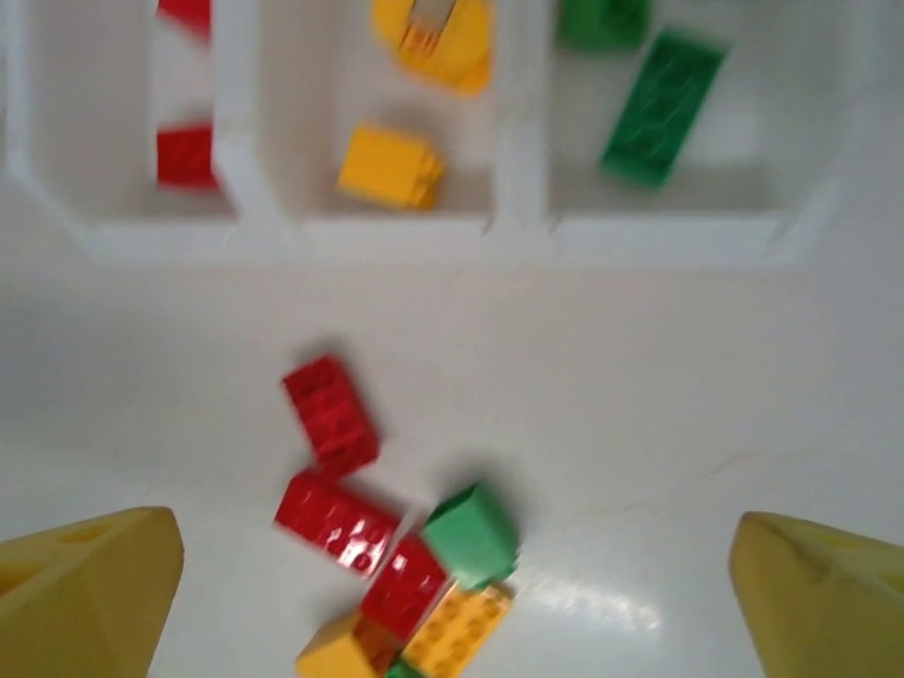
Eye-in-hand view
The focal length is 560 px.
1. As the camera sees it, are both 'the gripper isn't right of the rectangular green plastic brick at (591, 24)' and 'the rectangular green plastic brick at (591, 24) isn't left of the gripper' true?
yes
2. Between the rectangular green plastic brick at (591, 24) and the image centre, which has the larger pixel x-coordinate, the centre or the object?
the object
